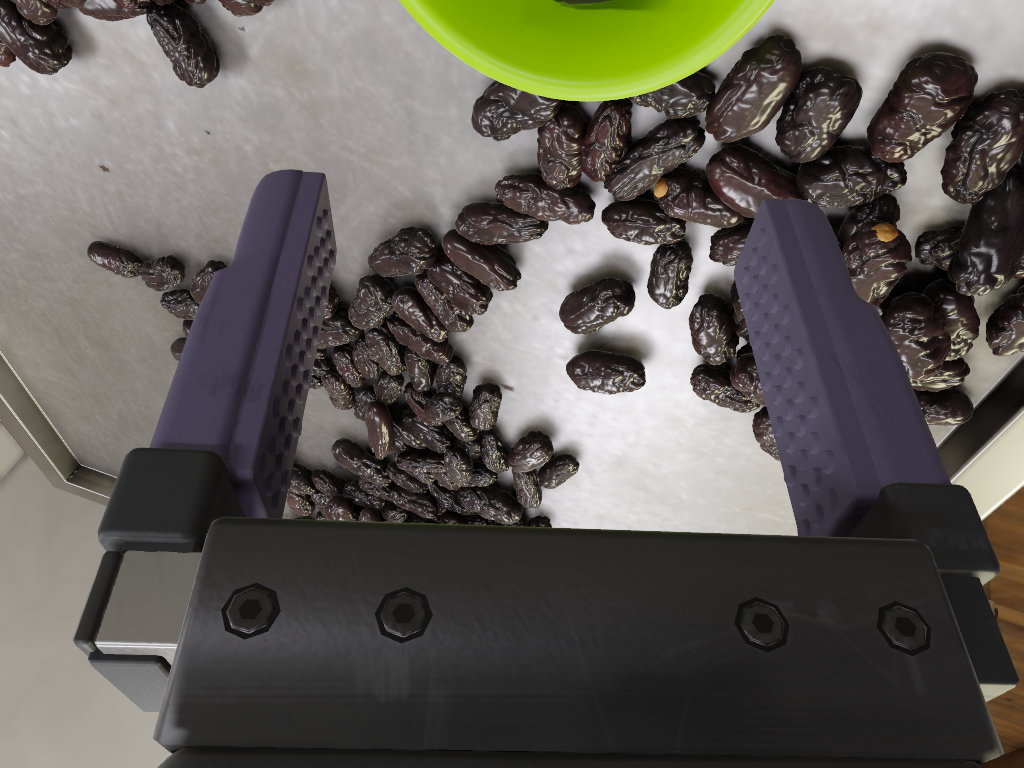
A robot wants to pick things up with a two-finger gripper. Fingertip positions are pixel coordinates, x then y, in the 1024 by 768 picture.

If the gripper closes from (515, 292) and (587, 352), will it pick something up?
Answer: No

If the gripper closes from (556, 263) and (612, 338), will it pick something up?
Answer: Yes

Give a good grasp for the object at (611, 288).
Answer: [[567, 268], [627, 323]]

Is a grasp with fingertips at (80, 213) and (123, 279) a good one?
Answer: Yes

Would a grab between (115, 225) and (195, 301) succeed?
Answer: No

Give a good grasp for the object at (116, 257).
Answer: [[92, 220], [127, 279]]

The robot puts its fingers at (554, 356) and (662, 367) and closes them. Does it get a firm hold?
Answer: Yes

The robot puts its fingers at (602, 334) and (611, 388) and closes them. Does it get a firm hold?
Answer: Yes

